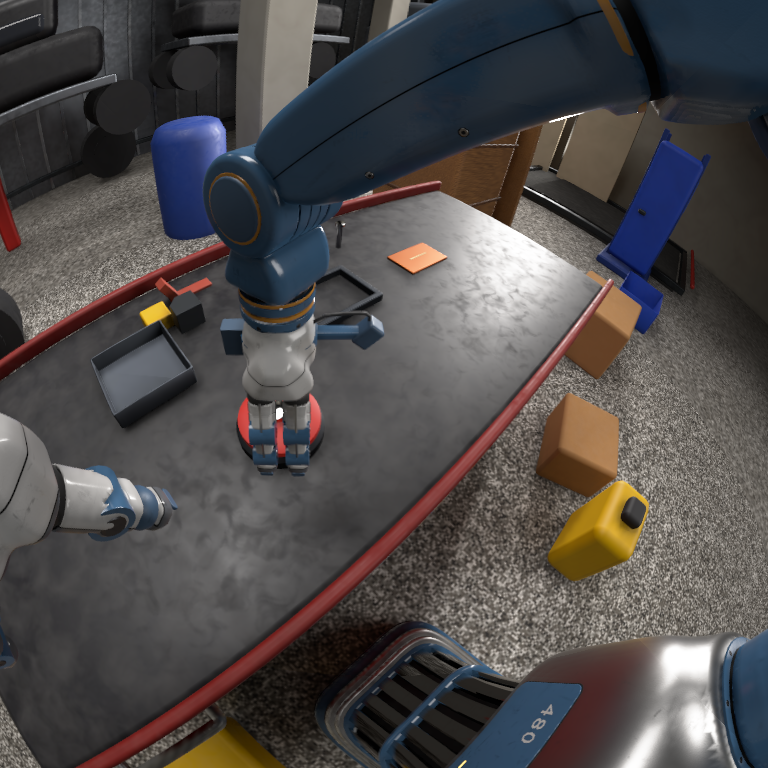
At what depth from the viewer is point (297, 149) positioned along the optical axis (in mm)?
147

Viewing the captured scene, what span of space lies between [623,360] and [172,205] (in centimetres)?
314.5

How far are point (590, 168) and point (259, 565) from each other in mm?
6130

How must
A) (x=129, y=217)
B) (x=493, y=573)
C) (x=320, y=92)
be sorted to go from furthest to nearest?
(x=129, y=217) → (x=493, y=573) → (x=320, y=92)

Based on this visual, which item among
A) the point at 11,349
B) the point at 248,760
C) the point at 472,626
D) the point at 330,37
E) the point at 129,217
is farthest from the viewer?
the point at 330,37

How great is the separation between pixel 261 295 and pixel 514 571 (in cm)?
133.6

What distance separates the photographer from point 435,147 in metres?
0.12

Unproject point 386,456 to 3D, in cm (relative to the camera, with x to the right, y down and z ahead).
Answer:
(0.3, 9.7, 49.3)

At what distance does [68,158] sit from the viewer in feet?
8.93

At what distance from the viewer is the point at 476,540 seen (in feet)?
4.11

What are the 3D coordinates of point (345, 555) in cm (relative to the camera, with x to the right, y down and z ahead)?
(-4.5, 20.0, 40.0)

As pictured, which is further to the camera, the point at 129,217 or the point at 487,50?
the point at 129,217

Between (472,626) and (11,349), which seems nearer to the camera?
(472,626)

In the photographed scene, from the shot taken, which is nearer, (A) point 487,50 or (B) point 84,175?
(A) point 487,50

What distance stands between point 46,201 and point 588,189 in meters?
7.23

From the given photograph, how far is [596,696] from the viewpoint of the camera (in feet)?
0.65

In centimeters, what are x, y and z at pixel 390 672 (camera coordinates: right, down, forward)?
(1.7, 73.7, 75.2)

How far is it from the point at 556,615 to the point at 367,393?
119.1 centimetres

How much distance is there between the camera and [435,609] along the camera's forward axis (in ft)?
3.53

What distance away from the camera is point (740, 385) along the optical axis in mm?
2285

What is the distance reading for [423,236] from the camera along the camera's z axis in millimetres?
902

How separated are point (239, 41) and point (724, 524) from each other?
15.502 ft

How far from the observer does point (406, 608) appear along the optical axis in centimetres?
106.8
